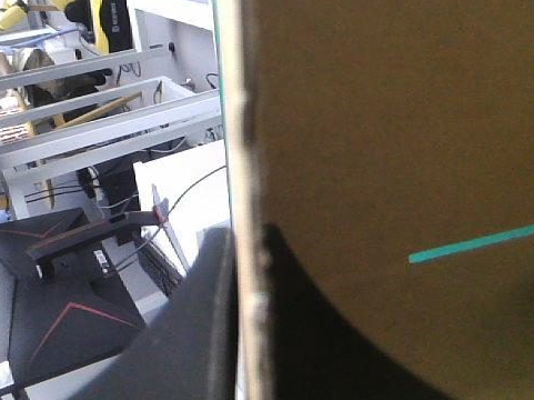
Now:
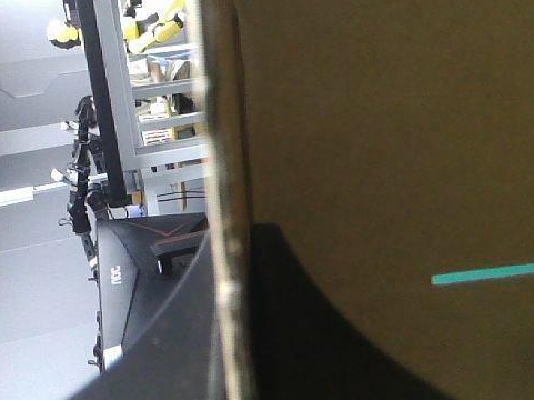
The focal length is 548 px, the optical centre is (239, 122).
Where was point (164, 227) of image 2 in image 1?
[38, 229]
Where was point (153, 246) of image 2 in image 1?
[30, 250]
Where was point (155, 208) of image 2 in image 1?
[24, 210]
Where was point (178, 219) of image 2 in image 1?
[49, 219]
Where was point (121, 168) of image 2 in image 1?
out of view
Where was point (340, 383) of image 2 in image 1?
on the gripper
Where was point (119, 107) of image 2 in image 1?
out of view
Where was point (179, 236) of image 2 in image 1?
[55, 236]
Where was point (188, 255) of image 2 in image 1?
[69, 254]
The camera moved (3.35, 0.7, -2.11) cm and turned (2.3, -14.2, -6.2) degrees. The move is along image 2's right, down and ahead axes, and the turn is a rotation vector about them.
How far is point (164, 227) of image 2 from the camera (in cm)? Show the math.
Same point in image 1: (38, 229)
Lens distortion: small
With the camera's turn undone = (38, 229) rotated by (-2.3, 14.2, 6.2) degrees = (170, 231)
Disparity in x = 170 − 164 = 6 px, too small to triangulate
Estimated depth ≈ 222.7 cm
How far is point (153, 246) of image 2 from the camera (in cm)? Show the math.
Same point in image 1: (30, 250)
Lens distortion: small
With the camera's turn undone = (30, 250) rotated by (-2.3, 14.2, 6.2) degrees = (161, 250)
Disparity in x = 161 − 153 = 8 px, too small to triangulate
Estimated depth ≈ 201.2 cm
